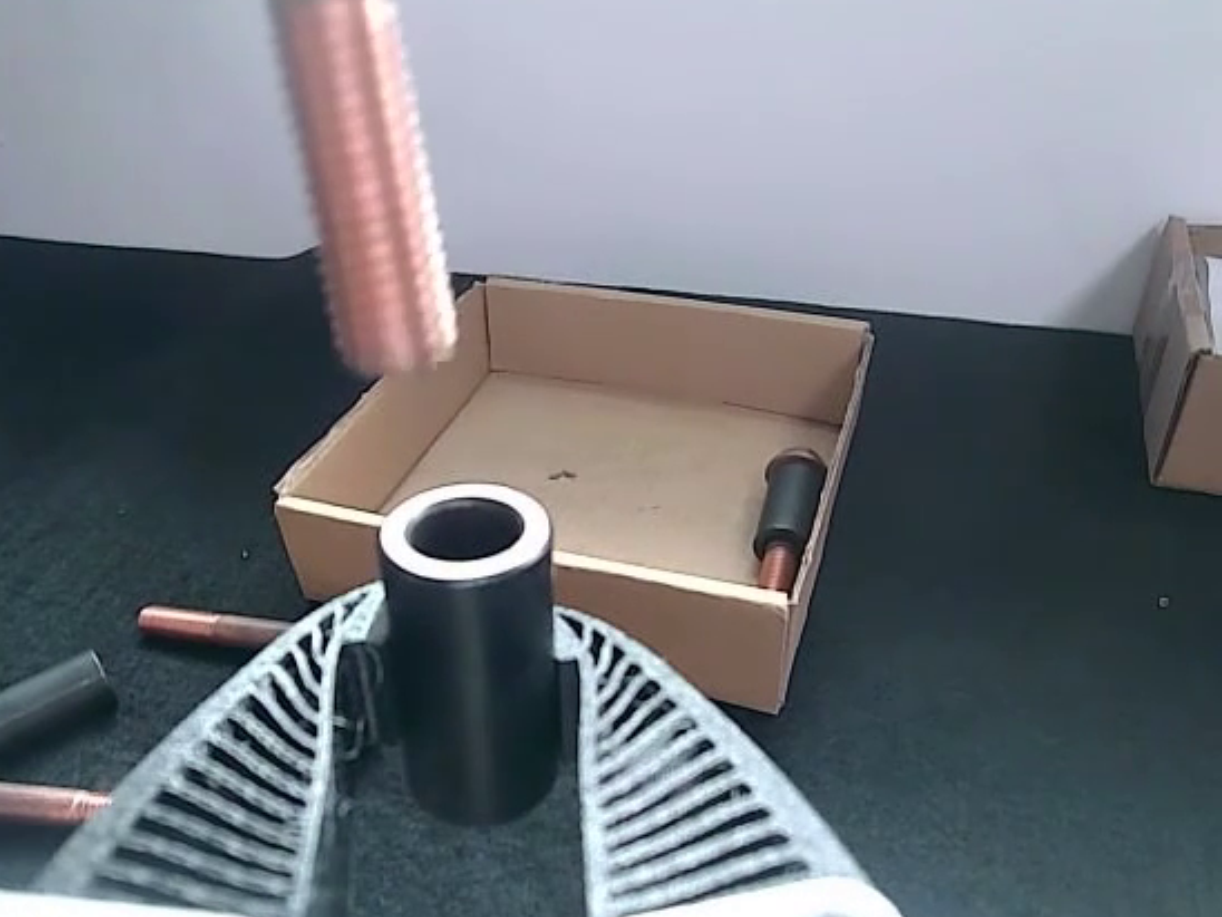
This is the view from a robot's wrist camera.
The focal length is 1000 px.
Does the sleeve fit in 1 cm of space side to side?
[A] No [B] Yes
A
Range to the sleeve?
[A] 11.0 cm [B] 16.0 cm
A
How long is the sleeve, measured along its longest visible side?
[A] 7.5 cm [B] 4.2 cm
B
